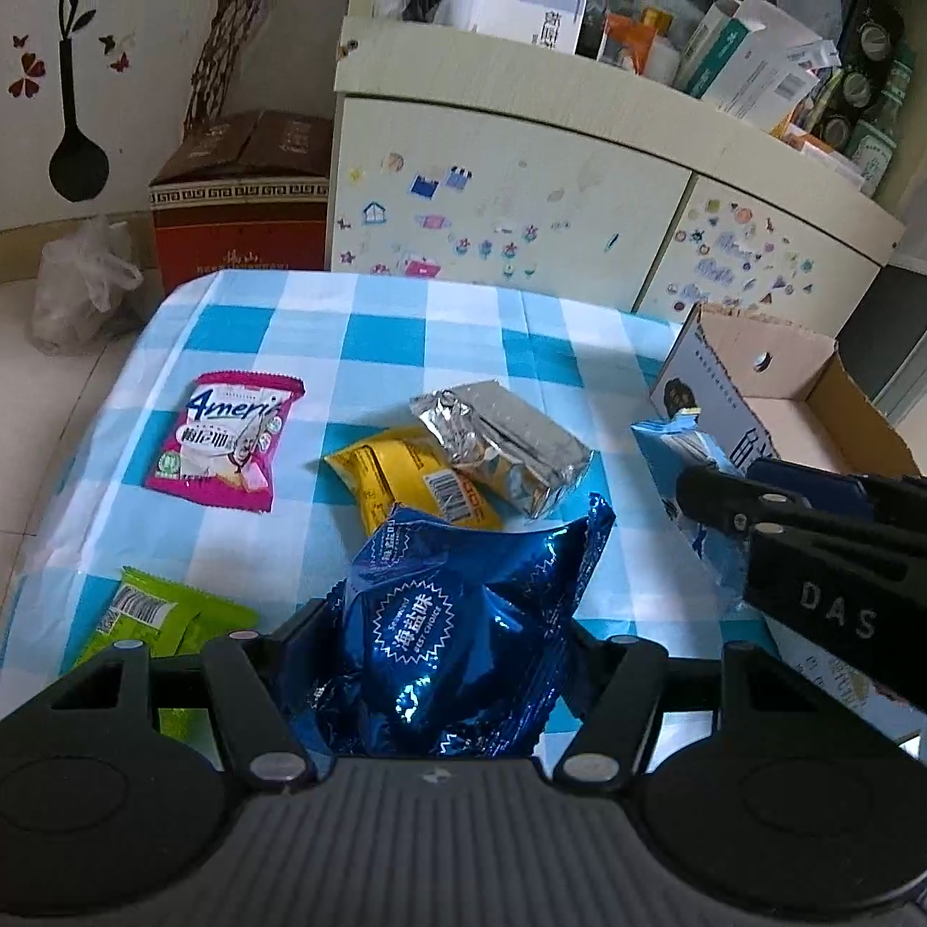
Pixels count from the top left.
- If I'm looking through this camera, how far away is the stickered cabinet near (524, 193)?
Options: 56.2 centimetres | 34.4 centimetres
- 34.4 centimetres
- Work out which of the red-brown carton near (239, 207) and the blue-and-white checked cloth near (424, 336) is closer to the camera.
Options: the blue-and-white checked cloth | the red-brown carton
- the blue-and-white checked cloth
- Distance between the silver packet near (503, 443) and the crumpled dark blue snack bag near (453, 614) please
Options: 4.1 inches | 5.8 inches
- 5.8 inches
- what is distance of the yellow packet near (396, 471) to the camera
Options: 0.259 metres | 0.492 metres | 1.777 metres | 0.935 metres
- 0.259 metres
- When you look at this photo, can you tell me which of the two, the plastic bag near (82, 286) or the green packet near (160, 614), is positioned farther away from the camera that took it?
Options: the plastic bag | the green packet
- the plastic bag
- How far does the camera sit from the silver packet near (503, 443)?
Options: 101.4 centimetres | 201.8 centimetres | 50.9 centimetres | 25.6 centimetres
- 25.6 centimetres
